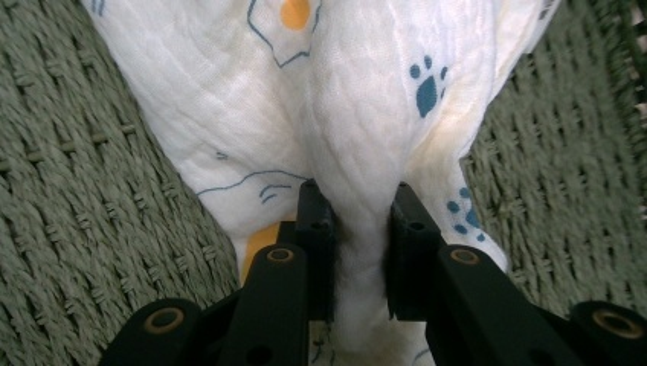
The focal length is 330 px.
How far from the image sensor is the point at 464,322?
0.185 feet

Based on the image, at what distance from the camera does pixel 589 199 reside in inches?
5.20

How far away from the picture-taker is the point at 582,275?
13.5 cm

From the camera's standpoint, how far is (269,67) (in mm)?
88

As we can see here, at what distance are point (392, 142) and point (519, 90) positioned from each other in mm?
77

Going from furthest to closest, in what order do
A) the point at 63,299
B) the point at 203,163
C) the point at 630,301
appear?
the point at 630,301 → the point at 63,299 → the point at 203,163

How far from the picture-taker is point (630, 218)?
0.134 meters

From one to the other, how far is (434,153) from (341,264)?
4.3 cm

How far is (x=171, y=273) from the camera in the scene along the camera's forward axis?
119 mm

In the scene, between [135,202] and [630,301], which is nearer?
[135,202]

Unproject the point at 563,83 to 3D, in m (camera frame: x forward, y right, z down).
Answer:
(0.126, 0.092, -0.038)

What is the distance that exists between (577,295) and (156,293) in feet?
0.547

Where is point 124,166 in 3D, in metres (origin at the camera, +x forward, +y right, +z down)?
(0.114, -0.069, -0.006)

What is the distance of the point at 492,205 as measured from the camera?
0.422ft

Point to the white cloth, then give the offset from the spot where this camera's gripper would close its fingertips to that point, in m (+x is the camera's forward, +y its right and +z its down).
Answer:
(366, 138), offset (-0.035, 0.001, -0.018)

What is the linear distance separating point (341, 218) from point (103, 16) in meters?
0.085

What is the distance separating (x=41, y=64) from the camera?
10.8cm
